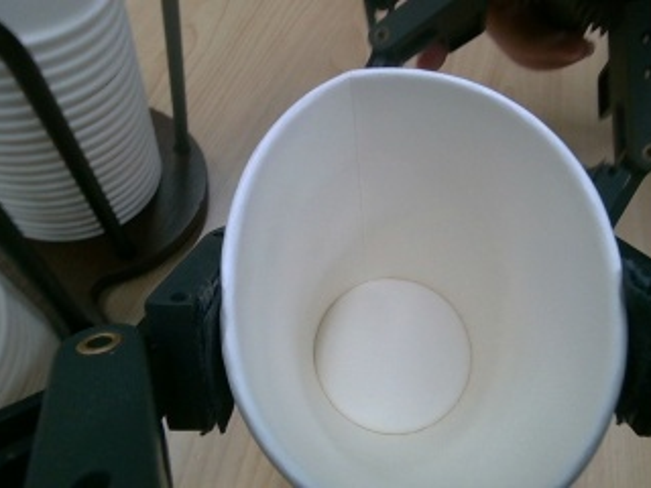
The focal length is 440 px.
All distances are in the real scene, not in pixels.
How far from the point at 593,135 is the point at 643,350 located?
311 mm

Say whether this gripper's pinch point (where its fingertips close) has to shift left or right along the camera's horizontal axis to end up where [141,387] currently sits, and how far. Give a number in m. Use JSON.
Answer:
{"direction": "left", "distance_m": 0.041}

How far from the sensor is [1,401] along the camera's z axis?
0.134 metres

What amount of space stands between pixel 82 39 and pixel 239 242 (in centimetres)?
10.6

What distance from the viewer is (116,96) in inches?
6.45

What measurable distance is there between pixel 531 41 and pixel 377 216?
10.7cm

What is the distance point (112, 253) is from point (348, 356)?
128 mm

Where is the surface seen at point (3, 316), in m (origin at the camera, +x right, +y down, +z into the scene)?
(-0.091, 0.021, 0.133)

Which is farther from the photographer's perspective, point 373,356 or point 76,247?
point 76,247

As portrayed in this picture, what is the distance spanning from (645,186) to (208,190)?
0.974 feet

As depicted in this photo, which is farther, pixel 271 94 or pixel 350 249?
pixel 271 94

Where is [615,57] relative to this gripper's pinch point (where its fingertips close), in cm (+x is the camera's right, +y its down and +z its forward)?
(7.0, -6.4, 1.5)

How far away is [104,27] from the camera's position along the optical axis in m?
0.144

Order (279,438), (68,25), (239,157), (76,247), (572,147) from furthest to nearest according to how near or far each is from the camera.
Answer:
(572,147)
(239,157)
(76,247)
(68,25)
(279,438)

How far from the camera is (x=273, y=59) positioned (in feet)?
0.982

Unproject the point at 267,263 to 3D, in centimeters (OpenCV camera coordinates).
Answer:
(-1.1, 0.4, 8.4)

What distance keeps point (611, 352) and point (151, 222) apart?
194 millimetres

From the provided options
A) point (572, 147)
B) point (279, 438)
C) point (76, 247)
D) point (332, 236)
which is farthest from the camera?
point (572, 147)

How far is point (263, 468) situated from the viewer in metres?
0.176

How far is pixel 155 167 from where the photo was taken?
214 mm

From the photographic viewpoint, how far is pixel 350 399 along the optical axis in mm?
118

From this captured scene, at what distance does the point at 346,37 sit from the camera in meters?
0.325

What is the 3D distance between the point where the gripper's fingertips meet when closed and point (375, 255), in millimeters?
10

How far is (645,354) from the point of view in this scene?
0.061 meters

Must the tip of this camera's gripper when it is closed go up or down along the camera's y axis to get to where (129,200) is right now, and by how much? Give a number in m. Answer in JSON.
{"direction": "up", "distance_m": 0.027}

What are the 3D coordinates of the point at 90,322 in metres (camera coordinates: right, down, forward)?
(-0.093, 0.031, 0.184)

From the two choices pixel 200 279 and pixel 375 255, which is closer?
pixel 200 279
